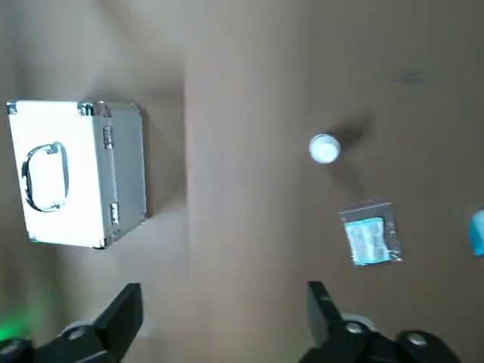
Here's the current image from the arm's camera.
How far forward along the approach axis does the carrying handle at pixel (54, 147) sit relative to the gripper's fingertips?
[A] 19.5 cm
[B] 32.2 cm
Answer: B
Which way is the carrying handle, left or right of the gripper jaws?
[A] right
[B] left
Answer: B
Tool frame: the carrying handle's up/down offset from the tool axis?
[A] down: 7.4 cm
[B] up: 7.4 cm
Answer: B
